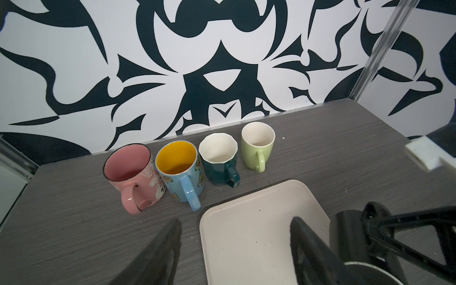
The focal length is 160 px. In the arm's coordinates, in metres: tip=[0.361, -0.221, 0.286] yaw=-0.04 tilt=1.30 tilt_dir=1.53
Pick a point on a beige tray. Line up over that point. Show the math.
Beige tray: at (244, 227)
Where the gripper would land: below the image
Error right in the image ≈ 0.029 m
Error up in the image ≈ 0.096 m
Image right, in the arm's axes = (cos(yaw), sin(yaw)) = (cos(-0.04), sin(-0.04)) = (0.999, -0.040)
Image up, in the arm's axes = (-sin(yaw), cos(yaw)) = (0.040, 0.999)
Move = error right × image right + error up × image up = 0.029 × (0.999, -0.040) + 0.096 × (0.040, 0.999) = (0.033, 0.095) m
New position = tip + move = (0.361, -0.221) + (0.033, 0.095) = (0.394, -0.126) m
Distance to move = √(0.033² + 0.095²) = 0.101 m
Lined up before moving (within 0.02 m)? 0.101 ≥ 0.02, so no
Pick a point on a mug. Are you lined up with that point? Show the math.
Mug: at (217, 149)
Where the gripper would land: below the image
Error right in the image ≈ -0.033 m
Error up in the image ≈ 0.236 m
Image right, in the arm's axes = (cos(yaw), sin(yaw)) = (cos(-0.04), sin(-0.04)) = (0.999, -0.040)
Image up, in the arm's axes = (-sin(yaw), cos(yaw)) = (0.040, 0.999)
Move = error right × image right + error up × image up = -0.033 × (0.999, -0.040) + 0.236 × (0.040, 0.999) = (-0.024, 0.237) m
New position = tip + move = (0.361, -0.221) + (-0.024, 0.237) = (0.337, 0.016) m
Distance to move = √((-0.024)² + 0.237²) = 0.238 m
Lined up (within 0.02 m)? 0.238 ≥ 0.02, so no
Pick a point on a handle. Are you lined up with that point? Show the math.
Handle: at (189, 190)
Where the gripper would land: below the image
Error right in the image ≈ -0.079 m
Error up in the image ≈ 0.122 m
Image right, in the arm's axes = (cos(yaw), sin(yaw)) = (cos(-0.04), sin(-0.04)) = (0.999, -0.040)
Image up, in the arm's axes = (-sin(yaw), cos(yaw)) = (0.040, 0.999)
Move = error right × image right + error up × image up = -0.079 × (0.999, -0.040) + 0.122 × (0.040, 0.999) = (-0.074, 0.125) m
New position = tip + move = (0.361, -0.221) + (-0.074, 0.125) = (0.287, -0.096) m
Distance to move = √((-0.074)² + 0.125²) = 0.145 m
Lined up (within 0.02 m)? 0.145 ≥ 0.02, so no
